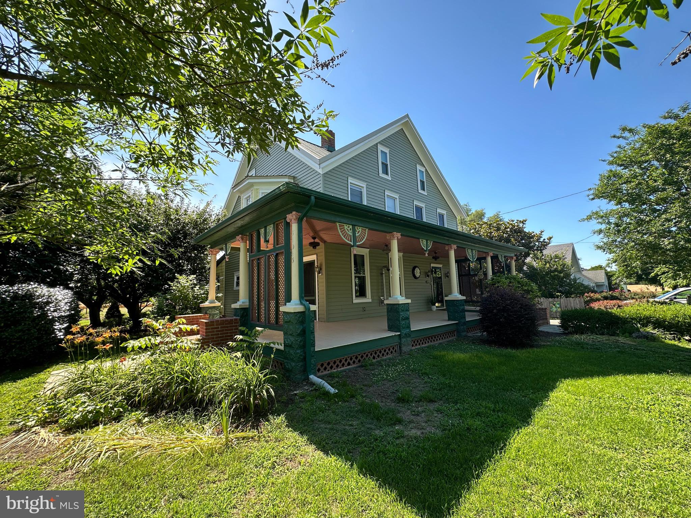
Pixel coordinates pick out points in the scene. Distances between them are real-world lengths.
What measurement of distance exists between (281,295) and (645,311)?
11.8m

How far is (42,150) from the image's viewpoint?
324 cm

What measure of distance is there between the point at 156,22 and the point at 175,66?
1.03 feet

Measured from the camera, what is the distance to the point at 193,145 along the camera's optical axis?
3885mm

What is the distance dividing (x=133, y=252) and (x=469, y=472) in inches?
226

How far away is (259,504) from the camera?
206cm

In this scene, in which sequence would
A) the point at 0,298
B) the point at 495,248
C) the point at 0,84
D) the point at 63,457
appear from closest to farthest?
the point at 63,457 → the point at 0,84 → the point at 0,298 → the point at 495,248

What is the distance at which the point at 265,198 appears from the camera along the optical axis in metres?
5.28

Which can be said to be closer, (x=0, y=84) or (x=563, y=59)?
(x=563, y=59)

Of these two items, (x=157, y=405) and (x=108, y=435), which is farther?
(x=157, y=405)

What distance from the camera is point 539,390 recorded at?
424cm

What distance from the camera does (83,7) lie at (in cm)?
215

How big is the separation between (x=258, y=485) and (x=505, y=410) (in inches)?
125

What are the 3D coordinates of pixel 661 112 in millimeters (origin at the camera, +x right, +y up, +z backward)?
(17344, 8020, -14656)

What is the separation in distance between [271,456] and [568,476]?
8.81 feet

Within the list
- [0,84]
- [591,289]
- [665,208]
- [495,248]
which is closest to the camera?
[0,84]

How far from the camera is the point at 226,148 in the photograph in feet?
11.6

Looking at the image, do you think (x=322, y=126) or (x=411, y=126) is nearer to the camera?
(x=322, y=126)

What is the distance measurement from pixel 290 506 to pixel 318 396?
2.08 meters

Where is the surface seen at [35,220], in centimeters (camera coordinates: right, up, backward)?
(-463, 57, -399)

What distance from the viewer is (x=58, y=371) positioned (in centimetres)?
536

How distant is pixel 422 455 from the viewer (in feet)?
8.73

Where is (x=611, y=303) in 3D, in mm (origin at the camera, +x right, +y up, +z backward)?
(10801, -1788, -10852)
